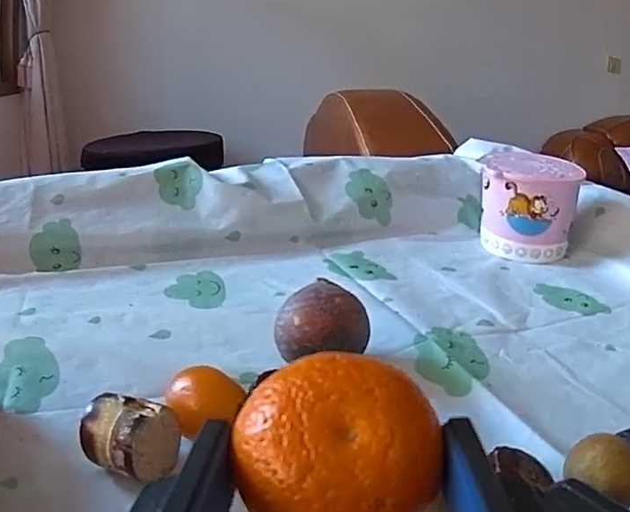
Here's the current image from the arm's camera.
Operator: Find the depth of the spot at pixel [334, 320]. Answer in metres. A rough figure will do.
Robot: The camera is 0.3 m from the spot at pixel [334, 320].
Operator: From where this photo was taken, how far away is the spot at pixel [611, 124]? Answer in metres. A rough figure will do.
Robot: About 2.5 m from the camera.
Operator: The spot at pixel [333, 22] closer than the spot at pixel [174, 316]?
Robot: No
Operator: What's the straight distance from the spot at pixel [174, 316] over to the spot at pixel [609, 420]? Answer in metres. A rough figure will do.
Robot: Estimated: 0.3 m.
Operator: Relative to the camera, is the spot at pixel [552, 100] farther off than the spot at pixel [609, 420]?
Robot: Yes
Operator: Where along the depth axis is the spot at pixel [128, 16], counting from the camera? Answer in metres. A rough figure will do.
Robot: Roughly 2.3 m from the viewpoint.
